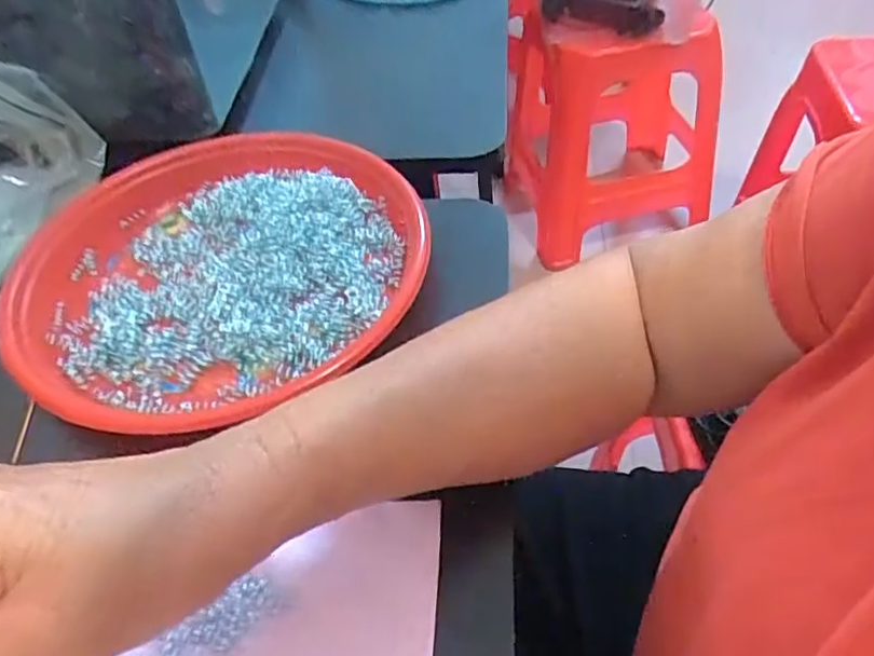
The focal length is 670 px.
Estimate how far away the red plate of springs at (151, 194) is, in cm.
40.4
